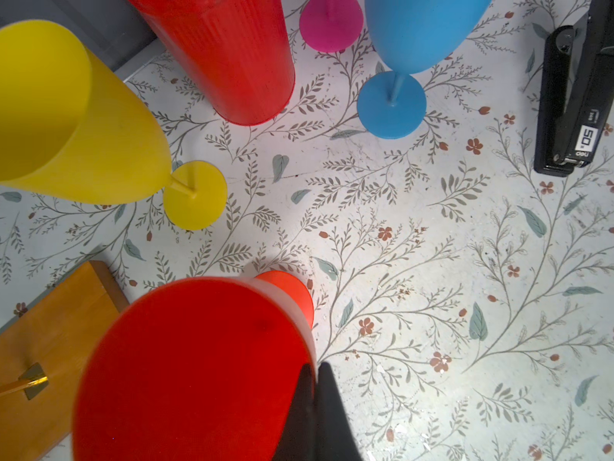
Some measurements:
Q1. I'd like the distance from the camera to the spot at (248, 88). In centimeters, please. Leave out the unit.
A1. 24.4

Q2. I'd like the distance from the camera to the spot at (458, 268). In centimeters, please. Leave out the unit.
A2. 25.4

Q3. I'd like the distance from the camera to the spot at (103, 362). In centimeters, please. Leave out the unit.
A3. 9.6

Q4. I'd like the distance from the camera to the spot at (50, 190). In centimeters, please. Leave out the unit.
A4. 14.4

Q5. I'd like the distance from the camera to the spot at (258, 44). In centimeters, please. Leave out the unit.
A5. 21.1

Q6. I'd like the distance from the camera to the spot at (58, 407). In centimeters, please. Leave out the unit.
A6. 26.2

